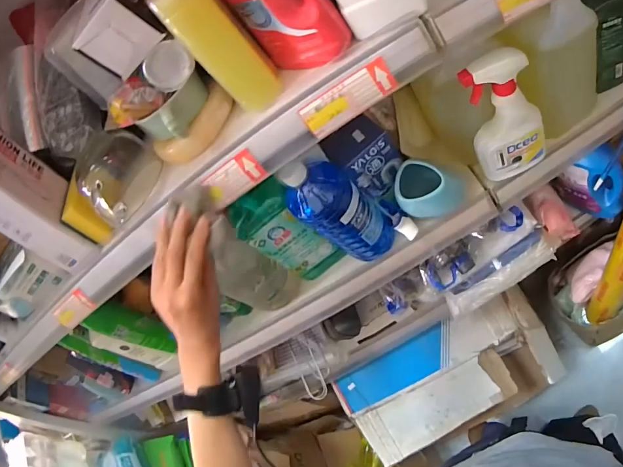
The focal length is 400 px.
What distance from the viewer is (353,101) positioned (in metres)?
0.369

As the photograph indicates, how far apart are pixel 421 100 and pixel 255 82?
1.200 ft

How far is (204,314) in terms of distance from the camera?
416 millimetres

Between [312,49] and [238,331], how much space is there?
551 millimetres

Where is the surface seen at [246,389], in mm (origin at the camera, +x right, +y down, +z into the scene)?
(-82, 184, 447)

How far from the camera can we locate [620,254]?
712 mm

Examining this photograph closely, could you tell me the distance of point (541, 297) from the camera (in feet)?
4.173

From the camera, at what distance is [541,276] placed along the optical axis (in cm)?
123.9

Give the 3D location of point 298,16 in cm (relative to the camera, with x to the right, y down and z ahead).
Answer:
(-1.8, -19.1, 32.2)

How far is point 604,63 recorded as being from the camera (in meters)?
0.472

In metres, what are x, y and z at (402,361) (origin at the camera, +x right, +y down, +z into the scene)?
(0.231, 0.347, 1.019)

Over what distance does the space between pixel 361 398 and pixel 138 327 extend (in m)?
0.642

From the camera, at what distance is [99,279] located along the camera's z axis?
47.4 centimetres

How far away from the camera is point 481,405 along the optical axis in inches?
33.25

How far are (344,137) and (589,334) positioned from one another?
3.194 feet

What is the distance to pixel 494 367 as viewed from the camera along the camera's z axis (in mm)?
899

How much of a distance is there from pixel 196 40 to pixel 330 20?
0.125 m
